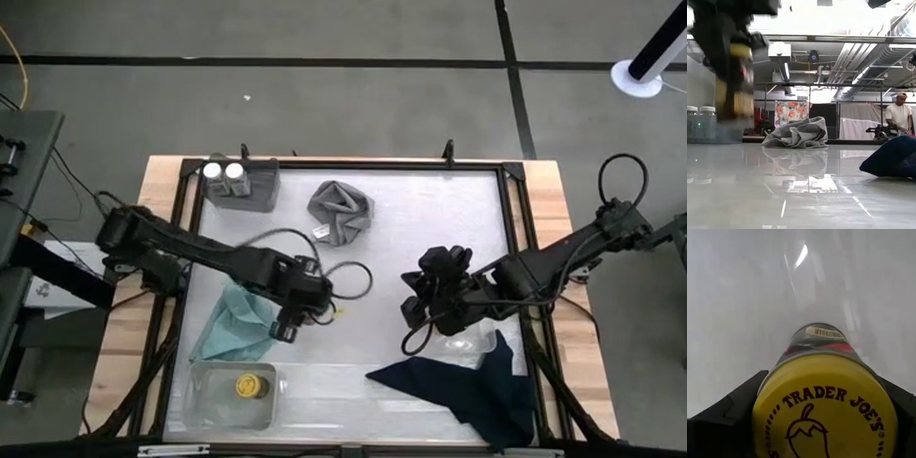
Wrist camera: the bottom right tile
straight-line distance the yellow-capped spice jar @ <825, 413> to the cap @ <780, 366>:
2.0 centimeters
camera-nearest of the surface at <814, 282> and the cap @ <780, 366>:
the cap @ <780, 366>
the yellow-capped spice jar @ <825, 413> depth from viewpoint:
6.1 centimeters
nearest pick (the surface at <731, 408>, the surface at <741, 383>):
the surface at <731, 408>
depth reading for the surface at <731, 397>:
7.2 centimeters
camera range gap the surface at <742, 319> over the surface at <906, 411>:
14.8 centimeters
